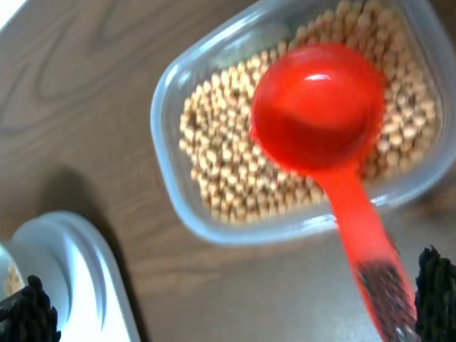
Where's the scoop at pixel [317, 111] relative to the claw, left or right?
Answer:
Right
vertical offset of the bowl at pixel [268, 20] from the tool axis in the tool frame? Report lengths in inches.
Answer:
Up: 2.5 inches
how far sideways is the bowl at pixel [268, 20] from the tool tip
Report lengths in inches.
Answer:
Right: 1.0 inches
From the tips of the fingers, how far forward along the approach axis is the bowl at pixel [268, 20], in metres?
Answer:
0.140 metres
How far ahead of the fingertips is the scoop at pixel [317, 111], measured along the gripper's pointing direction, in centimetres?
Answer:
10.9 centimetres
